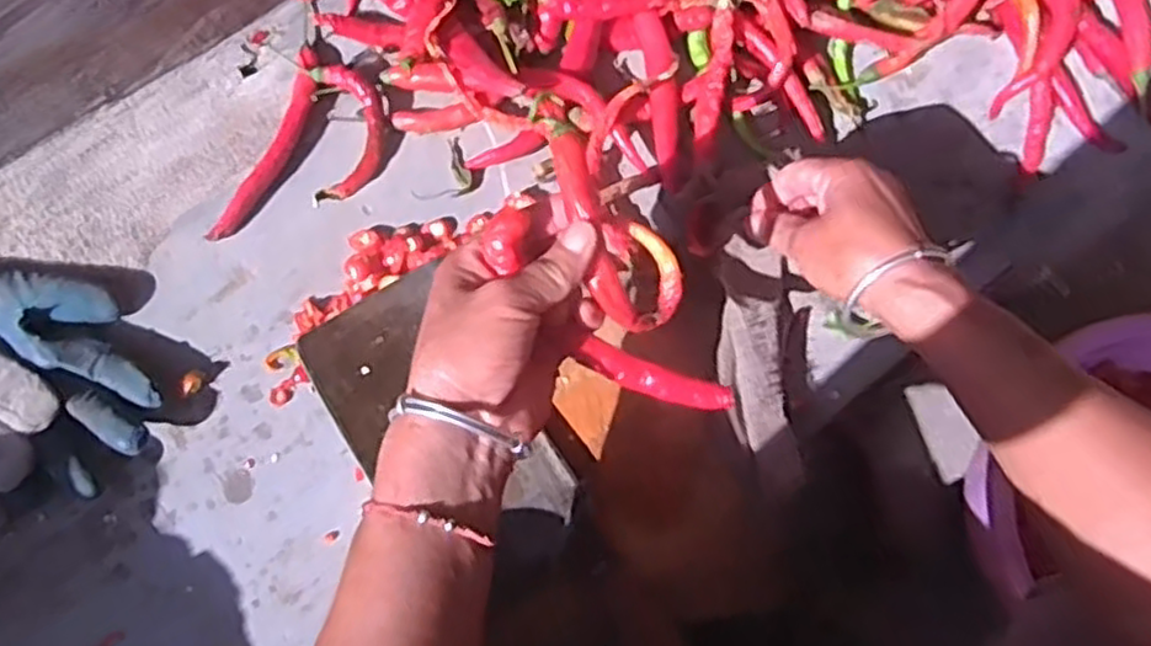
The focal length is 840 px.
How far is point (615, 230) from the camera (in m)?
0.383
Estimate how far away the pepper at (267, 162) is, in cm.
55.3
